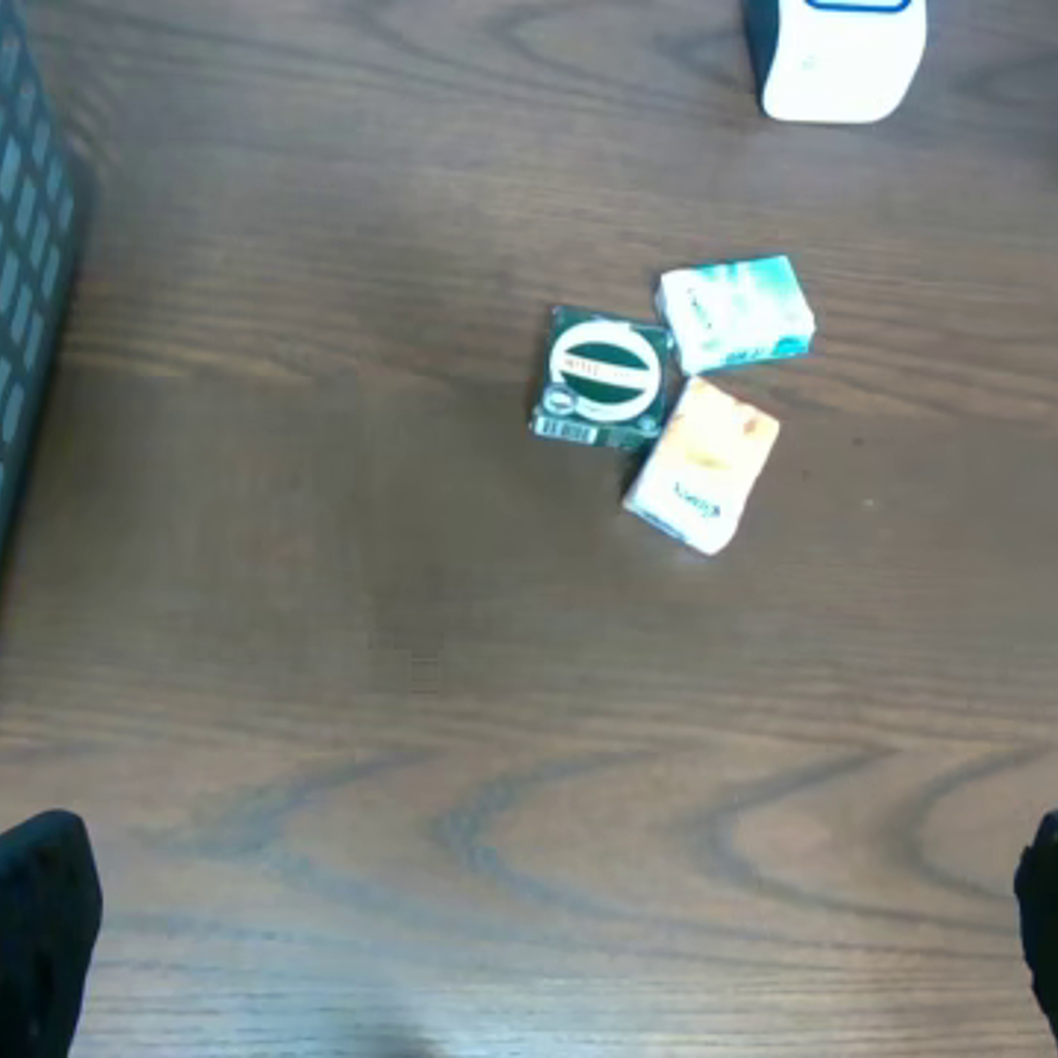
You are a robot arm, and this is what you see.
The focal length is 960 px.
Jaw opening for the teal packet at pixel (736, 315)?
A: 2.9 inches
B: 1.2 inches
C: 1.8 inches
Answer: A
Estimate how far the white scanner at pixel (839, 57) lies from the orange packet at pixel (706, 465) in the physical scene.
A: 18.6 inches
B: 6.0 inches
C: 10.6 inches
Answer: C
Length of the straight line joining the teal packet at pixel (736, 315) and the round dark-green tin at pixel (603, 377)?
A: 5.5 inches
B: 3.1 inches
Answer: B
